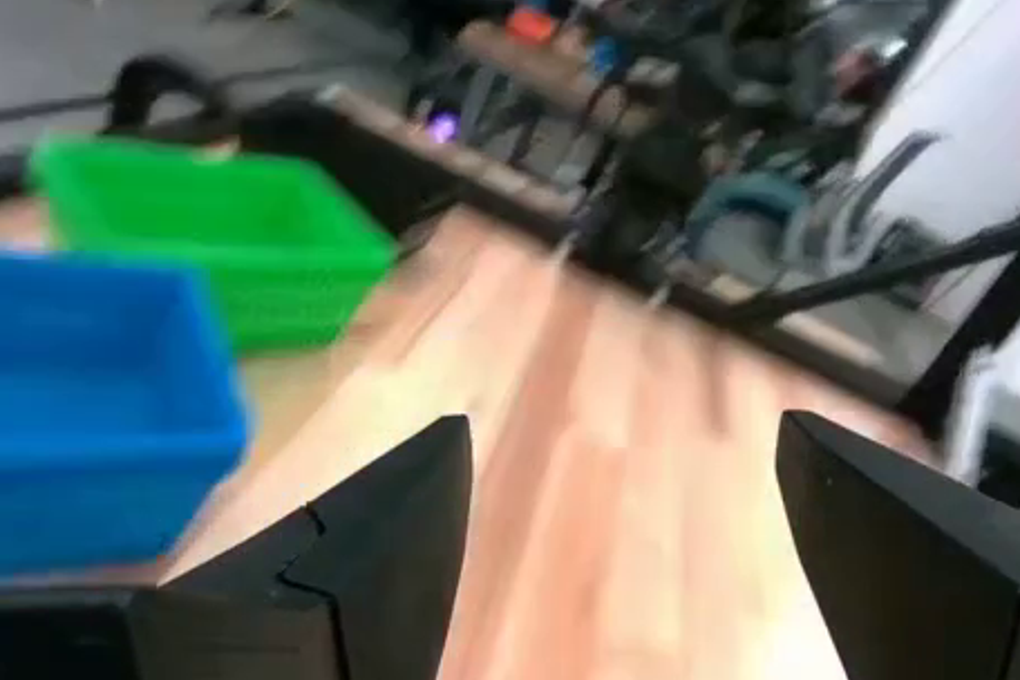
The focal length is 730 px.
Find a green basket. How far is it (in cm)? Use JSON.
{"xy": [253, 220], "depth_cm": 45.6}
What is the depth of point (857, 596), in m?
0.082
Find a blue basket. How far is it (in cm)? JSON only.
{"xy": [54, 414], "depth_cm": 29.7}
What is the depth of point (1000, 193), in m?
4.650
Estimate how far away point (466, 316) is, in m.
0.557
